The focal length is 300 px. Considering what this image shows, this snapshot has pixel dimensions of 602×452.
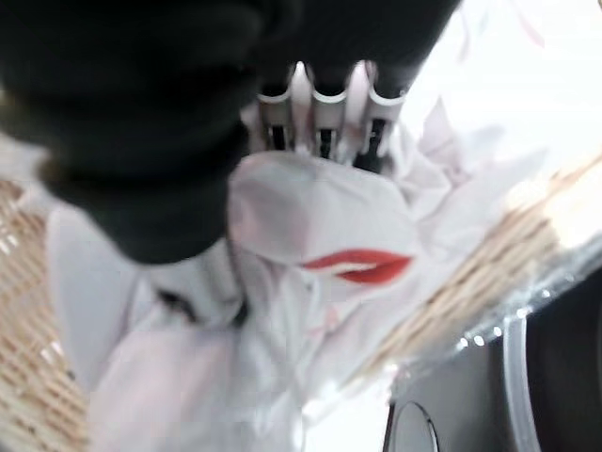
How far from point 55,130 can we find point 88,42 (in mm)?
26

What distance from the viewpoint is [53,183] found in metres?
0.088

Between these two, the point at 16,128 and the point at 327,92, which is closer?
the point at 16,128

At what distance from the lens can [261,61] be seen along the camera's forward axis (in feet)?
0.243

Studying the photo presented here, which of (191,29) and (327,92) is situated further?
(327,92)

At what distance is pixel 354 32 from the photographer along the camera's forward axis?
0.069 meters

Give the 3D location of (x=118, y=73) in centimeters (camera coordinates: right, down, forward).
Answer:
(-3.6, -3.6, 6.4)

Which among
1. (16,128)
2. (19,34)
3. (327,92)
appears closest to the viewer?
(19,34)

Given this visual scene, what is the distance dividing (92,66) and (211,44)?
0.025 metres

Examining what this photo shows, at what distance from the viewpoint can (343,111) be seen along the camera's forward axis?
11.5 cm

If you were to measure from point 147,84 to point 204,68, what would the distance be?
14 millimetres

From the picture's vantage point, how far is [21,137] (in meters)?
0.077

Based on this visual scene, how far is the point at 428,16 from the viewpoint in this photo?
74 mm

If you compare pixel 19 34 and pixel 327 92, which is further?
pixel 327 92

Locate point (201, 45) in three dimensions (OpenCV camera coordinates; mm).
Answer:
(-17, -40, 61)

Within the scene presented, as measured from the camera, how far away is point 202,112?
0.078 meters

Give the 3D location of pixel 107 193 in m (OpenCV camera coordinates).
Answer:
(-0.053, -0.014, 0.088)

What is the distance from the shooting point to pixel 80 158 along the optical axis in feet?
0.264

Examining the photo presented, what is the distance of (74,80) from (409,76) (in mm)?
90

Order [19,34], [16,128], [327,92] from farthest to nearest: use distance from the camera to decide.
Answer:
[327,92]
[16,128]
[19,34]

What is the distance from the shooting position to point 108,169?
0.275ft

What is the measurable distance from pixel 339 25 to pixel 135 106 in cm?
5.1
